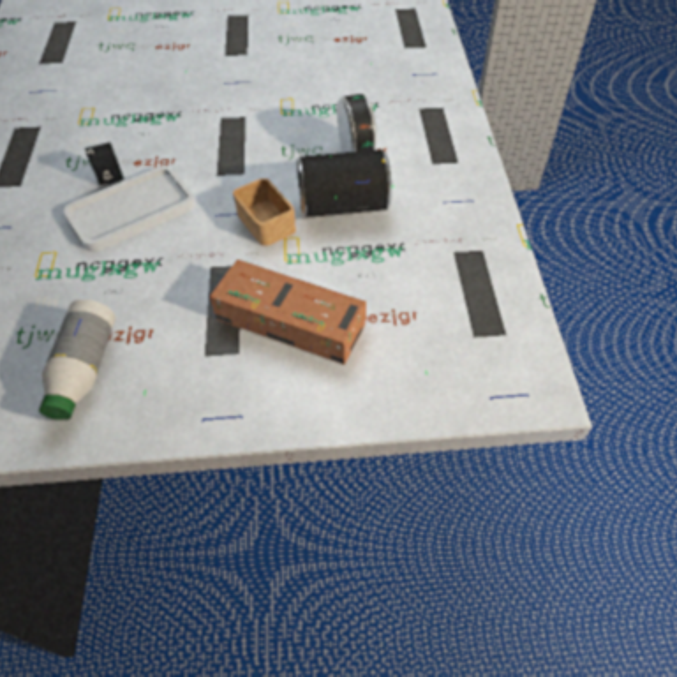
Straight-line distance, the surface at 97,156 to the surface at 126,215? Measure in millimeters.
86

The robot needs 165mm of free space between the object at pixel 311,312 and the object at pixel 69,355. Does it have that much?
no

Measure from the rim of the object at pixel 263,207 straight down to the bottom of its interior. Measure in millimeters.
33

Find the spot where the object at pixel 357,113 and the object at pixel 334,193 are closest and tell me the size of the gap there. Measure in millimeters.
18

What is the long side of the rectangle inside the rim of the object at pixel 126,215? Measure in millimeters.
133

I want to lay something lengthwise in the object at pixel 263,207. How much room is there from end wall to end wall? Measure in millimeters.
67

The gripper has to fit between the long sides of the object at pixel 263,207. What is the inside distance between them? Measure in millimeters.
44

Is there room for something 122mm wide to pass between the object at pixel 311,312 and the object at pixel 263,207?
no

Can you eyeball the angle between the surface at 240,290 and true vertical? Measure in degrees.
90

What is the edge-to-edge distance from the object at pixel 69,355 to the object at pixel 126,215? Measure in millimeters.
112

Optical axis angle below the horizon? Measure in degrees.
55

